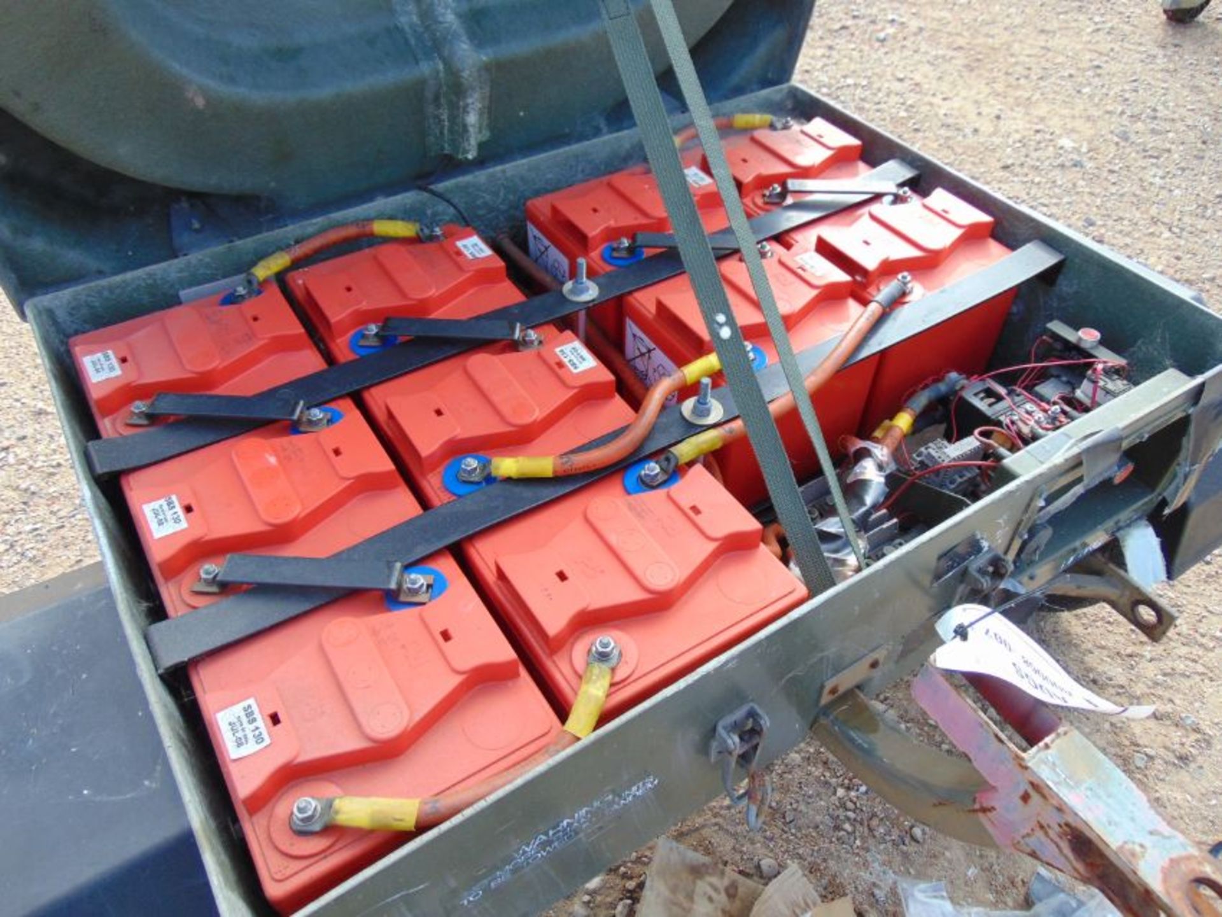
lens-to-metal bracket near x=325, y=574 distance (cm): 83.4
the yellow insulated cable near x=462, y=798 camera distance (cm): 73.7
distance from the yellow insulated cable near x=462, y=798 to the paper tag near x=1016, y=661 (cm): 35.8
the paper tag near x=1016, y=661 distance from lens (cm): 78.0
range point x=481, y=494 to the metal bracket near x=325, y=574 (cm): 13.0
